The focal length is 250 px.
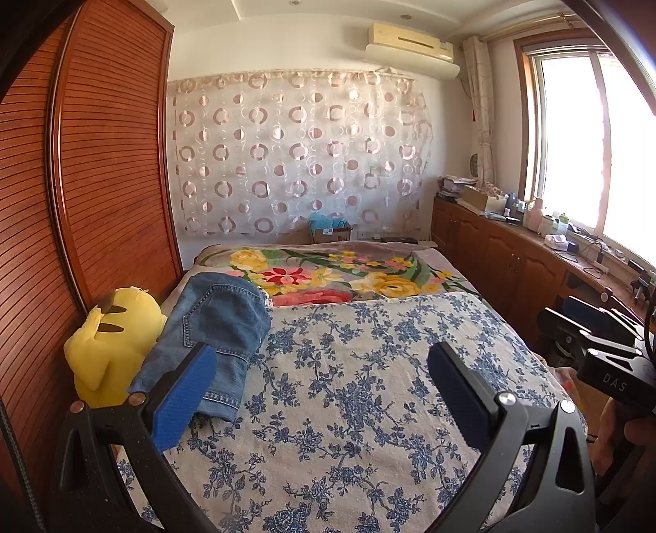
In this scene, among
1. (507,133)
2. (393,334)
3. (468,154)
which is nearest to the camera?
(393,334)

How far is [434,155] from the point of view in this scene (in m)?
1.969

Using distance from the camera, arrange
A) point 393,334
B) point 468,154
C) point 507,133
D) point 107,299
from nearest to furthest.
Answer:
1. point 393,334
2. point 107,299
3. point 507,133
4. point 468,154

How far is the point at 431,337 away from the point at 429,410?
0.543 ft

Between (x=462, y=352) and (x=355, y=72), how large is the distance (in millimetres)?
2193

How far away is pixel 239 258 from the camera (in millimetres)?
1300

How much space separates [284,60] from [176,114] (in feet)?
3.314

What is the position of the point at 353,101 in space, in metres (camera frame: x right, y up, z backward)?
(0.262, 1.428, -1.723)

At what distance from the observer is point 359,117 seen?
1789 millimetres

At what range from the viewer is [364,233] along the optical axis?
7.272 feet

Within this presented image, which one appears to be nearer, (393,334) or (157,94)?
(393,334)

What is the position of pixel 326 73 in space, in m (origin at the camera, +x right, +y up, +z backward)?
(0.042, 1.649, -1.595)

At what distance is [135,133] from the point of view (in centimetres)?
71.0

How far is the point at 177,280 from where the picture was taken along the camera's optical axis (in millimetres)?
1207

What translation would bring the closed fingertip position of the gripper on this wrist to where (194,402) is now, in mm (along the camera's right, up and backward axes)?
(-52, -18, 46)

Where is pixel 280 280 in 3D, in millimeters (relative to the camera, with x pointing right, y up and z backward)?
(-189, -26, -1160)

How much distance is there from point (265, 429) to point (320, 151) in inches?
79.93

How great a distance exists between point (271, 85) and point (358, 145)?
888mm

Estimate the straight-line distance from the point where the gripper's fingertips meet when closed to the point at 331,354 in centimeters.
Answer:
27.7

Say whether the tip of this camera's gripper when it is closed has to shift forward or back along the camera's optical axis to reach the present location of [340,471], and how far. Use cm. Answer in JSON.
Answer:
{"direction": "forward", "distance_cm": 8.4}

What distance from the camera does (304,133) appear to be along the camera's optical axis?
1.819m

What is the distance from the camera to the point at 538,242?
3.539 ft

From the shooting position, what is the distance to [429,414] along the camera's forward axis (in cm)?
27.7

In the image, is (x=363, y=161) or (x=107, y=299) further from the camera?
(x=363, y=161)

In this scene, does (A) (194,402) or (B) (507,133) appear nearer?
(A) (194,402)

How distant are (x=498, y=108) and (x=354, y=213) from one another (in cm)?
169.8

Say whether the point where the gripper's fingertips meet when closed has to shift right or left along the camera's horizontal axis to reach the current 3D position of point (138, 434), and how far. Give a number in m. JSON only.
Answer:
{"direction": "left", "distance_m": 0.052}
